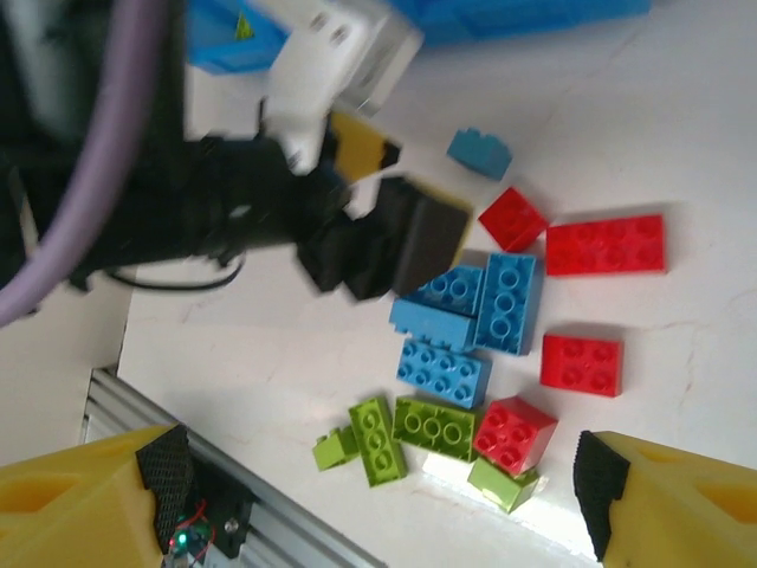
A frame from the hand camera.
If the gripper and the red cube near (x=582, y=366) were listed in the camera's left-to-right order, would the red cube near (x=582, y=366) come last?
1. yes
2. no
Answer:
1.
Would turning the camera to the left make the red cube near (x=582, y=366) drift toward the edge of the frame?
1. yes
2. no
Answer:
1.
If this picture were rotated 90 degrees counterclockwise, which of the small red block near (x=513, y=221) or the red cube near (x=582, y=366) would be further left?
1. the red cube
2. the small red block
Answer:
2.
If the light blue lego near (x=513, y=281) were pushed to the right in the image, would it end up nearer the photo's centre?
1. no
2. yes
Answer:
1.
